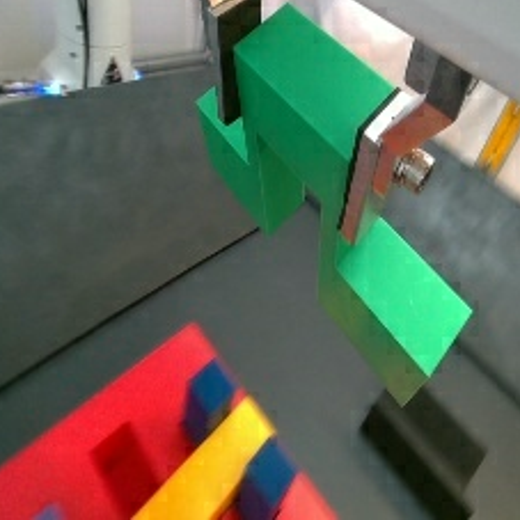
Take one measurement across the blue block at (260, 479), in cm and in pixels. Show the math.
True size ≈ 3.3 cm
Endpoints: (245, 472), (287, 492)
Apparent size = √((287 − 245)² + (492 − 472)²) = 47 px
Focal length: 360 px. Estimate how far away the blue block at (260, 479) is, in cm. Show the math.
Distance from the camera = focal length × true size / apparent size = 360 × 3.3 / 47 = 25.3 cm
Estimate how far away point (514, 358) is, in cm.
53.6
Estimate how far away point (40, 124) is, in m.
0.39
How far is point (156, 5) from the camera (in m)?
0.93
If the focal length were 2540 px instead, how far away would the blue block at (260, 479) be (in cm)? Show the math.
Distance from the camera = focal length × true size / apparent size = 2540 × 3.3 / 47 = 178.3 cm
